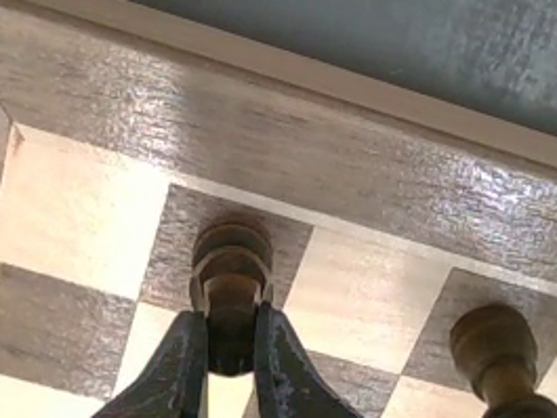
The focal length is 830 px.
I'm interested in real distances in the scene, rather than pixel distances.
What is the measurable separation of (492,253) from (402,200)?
0.023 metres

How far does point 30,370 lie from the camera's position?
0.617 ft

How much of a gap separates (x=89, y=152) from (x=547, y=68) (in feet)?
0.325

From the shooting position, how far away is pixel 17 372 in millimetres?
188

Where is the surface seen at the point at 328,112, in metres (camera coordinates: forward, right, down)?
(0.159, 0.010, -0.019)

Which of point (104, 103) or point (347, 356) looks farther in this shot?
point (347, 356)

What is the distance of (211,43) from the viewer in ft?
0.542

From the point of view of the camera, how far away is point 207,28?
0.173 m

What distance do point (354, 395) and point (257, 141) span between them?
66mm

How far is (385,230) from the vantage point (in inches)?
6.70

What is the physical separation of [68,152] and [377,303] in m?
0.072

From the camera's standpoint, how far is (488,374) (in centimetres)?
16.6

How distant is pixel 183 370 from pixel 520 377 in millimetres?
79

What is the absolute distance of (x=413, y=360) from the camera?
0.605 feet

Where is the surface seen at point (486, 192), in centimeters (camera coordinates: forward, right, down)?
(16.6, 4.2, -0.3)

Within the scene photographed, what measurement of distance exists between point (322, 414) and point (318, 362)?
90 mm

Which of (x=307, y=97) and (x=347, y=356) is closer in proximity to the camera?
(x=307, y=97)

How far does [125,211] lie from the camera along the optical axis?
0.556 ft

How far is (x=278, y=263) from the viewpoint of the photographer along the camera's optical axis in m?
0.174

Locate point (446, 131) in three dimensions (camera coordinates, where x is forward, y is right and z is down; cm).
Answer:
(16.4, 3.3, -1.5)

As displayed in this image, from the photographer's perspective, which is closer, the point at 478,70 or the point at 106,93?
the point at 106,93
